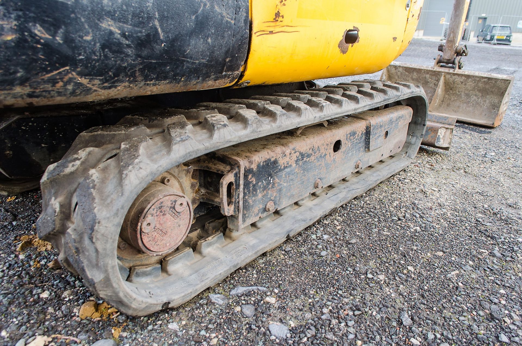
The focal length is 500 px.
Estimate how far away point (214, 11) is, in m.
1.337
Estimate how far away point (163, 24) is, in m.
1.251
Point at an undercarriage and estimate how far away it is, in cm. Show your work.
Position in the image: (217, 184)
Opposite edges: (45, 239), (426, 109)
Apparent size = sqrt((426 - 45)**2 + (239 - 109)**2) = 403 px
True size ~ 131.8 cm
Distance from the camera = focal length * true size / apparent size = 500 * 131.8 / 403 = 163.5 cm
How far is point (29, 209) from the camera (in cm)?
204.7
